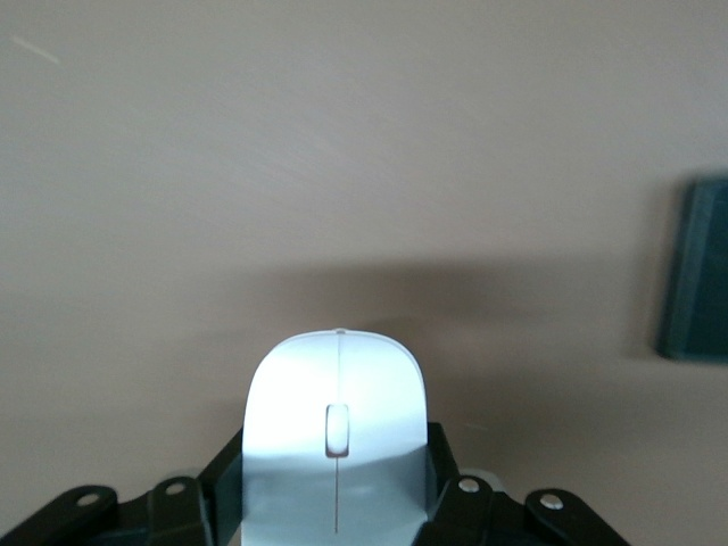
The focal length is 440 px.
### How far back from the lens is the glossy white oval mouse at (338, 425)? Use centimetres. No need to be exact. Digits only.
13

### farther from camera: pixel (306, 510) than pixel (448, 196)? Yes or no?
No.

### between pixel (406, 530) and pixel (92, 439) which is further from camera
pixel (92, 439)

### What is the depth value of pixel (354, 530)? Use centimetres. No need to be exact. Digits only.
13

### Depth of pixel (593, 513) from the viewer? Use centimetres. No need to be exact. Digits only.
10

